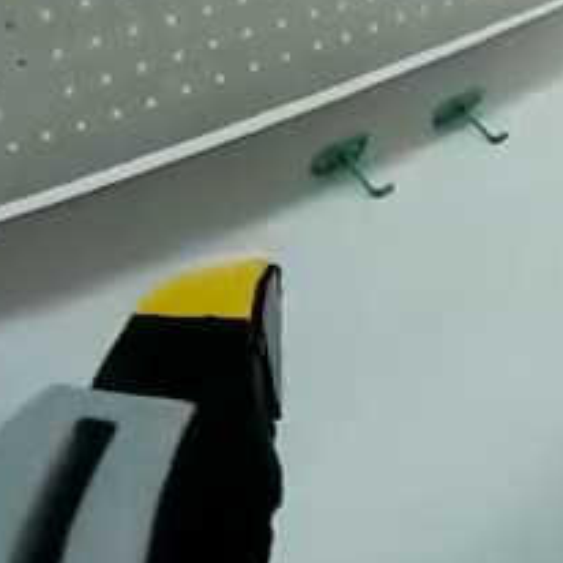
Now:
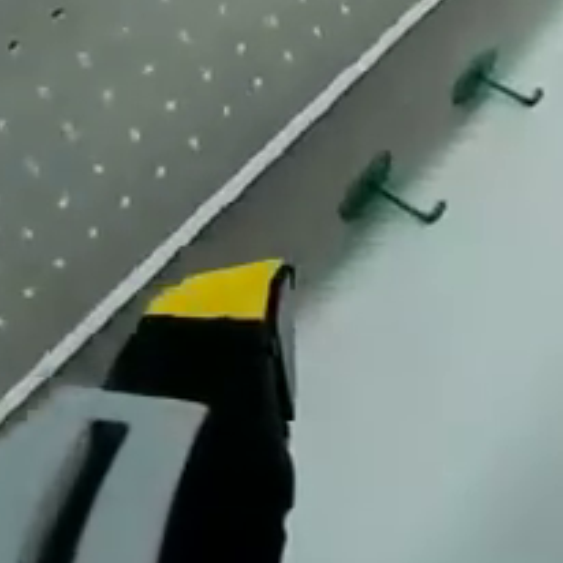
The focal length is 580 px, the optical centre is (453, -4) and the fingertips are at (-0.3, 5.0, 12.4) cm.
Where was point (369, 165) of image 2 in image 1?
[347, 140]
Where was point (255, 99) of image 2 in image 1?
[278, 69]
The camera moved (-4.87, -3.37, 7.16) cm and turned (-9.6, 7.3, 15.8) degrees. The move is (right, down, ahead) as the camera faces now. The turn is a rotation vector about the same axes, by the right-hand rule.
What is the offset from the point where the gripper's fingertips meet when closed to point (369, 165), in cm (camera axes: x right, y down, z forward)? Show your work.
Same point in image 1: (347, 140)
Lens distortion: small
Corrected for the turn = (347, 140) rotated by (9.6, -7.3, -15.8) degrees = (304, 77)
Disparity in y = 77 − 165 = -88 px
Pixels from centre = 77 − (-4) = 81 px
Depth = (focal length × move down − pixels from centre × move ahead) / disparity = (580 × (-3.37) − 81 × 7.16) / (-88) = (-1954.6 − 579.96) / (-88) = -2534.56 / (-88) = 28.8 cm
Right of the camera ≈ -4.3 cm
Down from the camera ≈ 8.7 cm
From the fingertips = (right, down, depth) − fingertips = (-4.3, 8.7, 28.8) − (-0.3, 5.0, 12.4) = (-4.0, 3.7, 16.4) cm
Would the fingertips close on that exact spot? no
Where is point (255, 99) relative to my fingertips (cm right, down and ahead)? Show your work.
Same point in image 1: (278, 69)
Lens distortion: significant, but it mostly cancels in the depth
Corrected for the turn = (278, 69) rotated by (9.6, -7.3, -15.8) degrees = (212, 30)
Disparity in y = 30 − 99 = -69 px
Pixels from centre = 30 − (-4) = 34 px
Depth = (focal length × move down − pixels from centre × move ahead) / disparity = (580 × (-3.37) − 34 × 7.16) / (-69) = (-1954.6 − 243.44) / (-69) = -2198.04 / (-69) = 31.9 cm
Right of the camera ≈ -11.5 cm
Down from the camera ≈ 6.0 cm
From the fingertips = (right, down, depth) − fingertips = (-11.5, 6.0, 31.9) − (-0.3, 5.0, 12.4) = (-11.2, 1.0, 19.5) cm
Would the fingertips close on that exact spot? no
